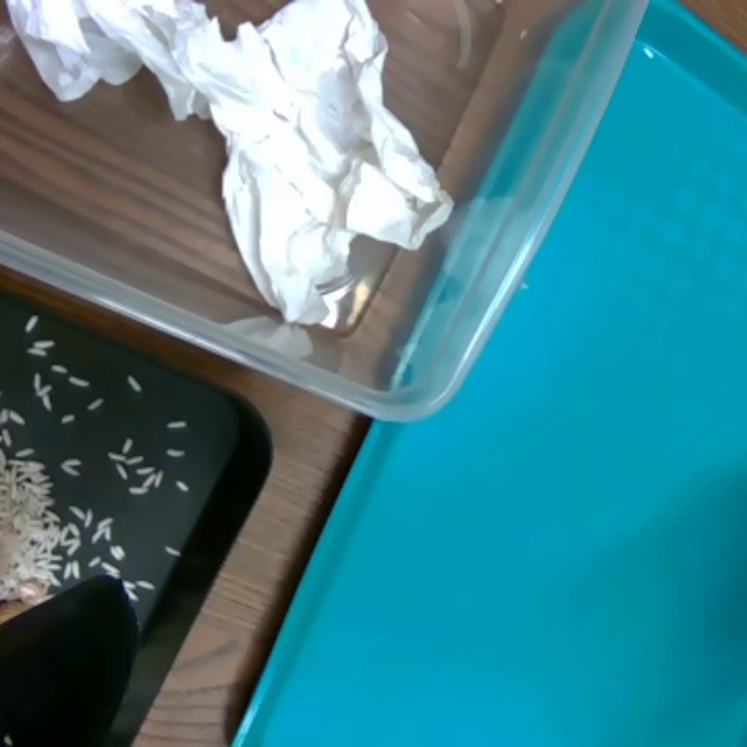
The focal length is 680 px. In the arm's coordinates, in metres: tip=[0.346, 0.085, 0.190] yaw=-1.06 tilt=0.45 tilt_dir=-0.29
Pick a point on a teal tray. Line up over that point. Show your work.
Teal tray: at (571, 540)
Spot straight below the gripper: (297, 387)
Error right in the picture ≈ 0.131 m
Error up in the picture ≈ -0.083 m
Picture right, in the arm's axes = (cos(yaw), sin(yaw)) = (cos(-1.06), sin(-1.06)) = (0.489, -0.872)
Picture up, in the arm's axes = (-sin(yaw), cos(yaw)) = (0.872, 0.489)
Move = error right · picture right + error up · picture up = 0.131 · (0.489, -0.872) + (-0.083) · (0.872, 0.489) = (-0.008, -0.155) m
New position = tip + move = (0.346, 0.085) + (-0.008, -0.155) = (0.338, -0.070) m
Length of the move = √((-0.008)² + (-0.155)²) = 0.155 m
Already lined up (within 0.02 m)? 0.155 ≥ 0.02, so no
